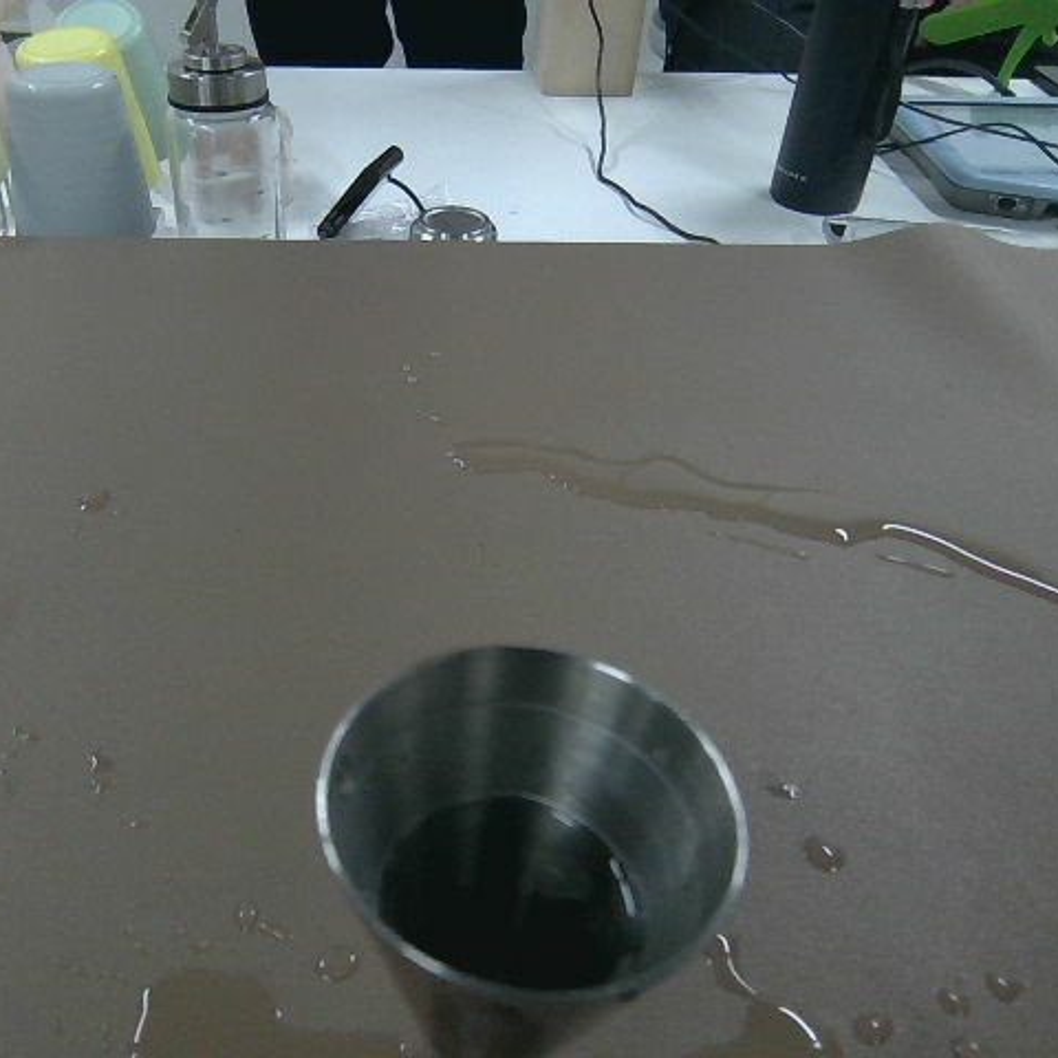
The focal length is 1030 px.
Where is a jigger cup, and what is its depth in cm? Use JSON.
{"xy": [534, 827], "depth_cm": 19.7}
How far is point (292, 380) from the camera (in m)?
0.402
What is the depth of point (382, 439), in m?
0.371
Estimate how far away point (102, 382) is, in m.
0.397
